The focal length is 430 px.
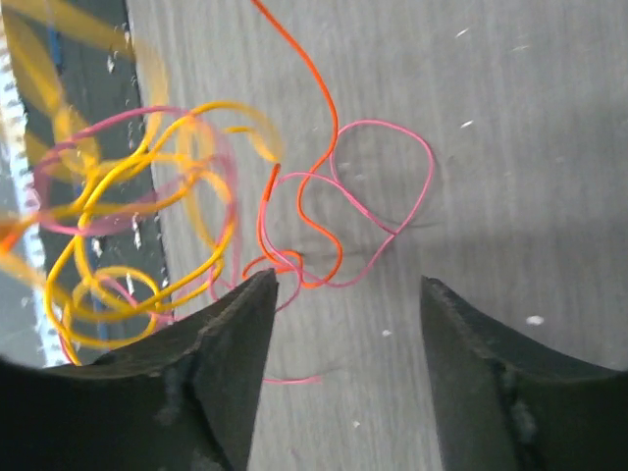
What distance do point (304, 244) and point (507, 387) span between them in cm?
14.6

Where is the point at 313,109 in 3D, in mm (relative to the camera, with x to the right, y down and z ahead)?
(0, -57, 193)

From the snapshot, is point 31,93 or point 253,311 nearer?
point 253,311

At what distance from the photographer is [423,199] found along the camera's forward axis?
17.3cm

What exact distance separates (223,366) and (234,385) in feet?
0.035

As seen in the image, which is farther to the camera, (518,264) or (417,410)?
(417,410)

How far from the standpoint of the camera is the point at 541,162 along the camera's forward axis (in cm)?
14.9

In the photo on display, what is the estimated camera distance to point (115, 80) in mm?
252

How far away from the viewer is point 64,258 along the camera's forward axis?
289 millimetres

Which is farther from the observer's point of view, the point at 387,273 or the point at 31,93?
the point at 31,93

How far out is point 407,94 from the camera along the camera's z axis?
0.171 m

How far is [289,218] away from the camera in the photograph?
0.675 feet

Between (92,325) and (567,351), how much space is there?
0.896 feet

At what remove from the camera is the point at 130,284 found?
0.873ft

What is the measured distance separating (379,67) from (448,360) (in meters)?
0.126

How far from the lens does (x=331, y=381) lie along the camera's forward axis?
205 millimetres

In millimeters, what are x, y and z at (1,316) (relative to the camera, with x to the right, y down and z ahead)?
(-230, 60, 335)
